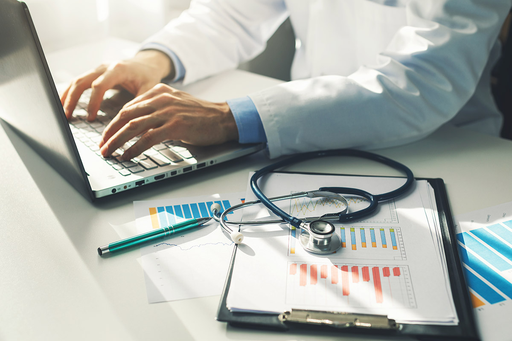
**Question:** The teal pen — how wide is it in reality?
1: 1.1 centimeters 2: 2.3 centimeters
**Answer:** 1

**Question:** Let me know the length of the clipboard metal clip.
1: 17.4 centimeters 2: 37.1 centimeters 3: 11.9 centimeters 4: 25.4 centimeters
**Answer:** 3

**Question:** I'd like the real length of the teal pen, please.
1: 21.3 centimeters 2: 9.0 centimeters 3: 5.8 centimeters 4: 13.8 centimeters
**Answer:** 4

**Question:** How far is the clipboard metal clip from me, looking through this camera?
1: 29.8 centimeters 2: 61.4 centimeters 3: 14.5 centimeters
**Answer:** 2

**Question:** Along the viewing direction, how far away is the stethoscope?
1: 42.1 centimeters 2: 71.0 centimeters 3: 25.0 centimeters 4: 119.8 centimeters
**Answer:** 2

